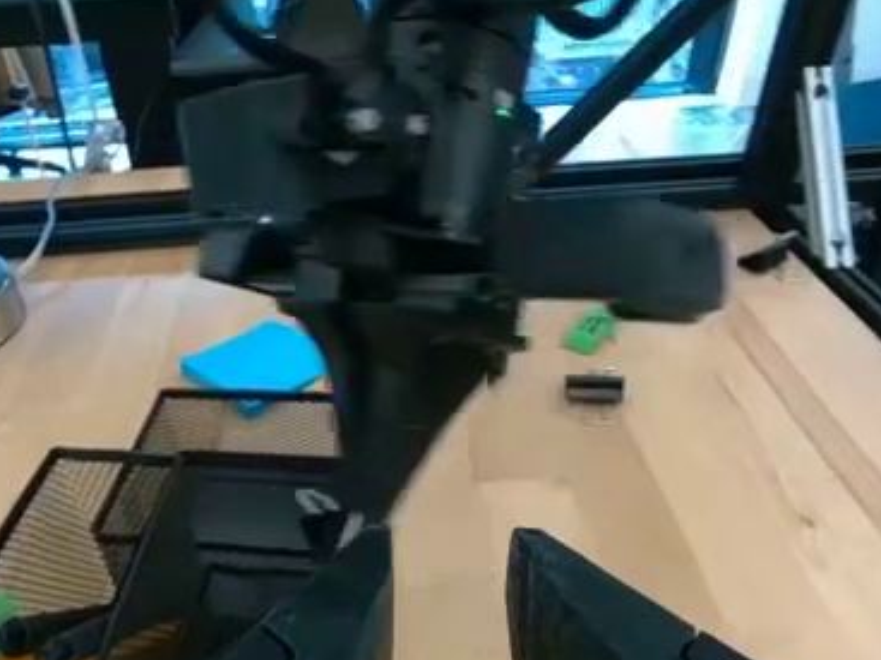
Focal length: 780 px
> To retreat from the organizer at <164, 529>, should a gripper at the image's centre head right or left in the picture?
right
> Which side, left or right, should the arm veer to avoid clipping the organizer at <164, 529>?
right
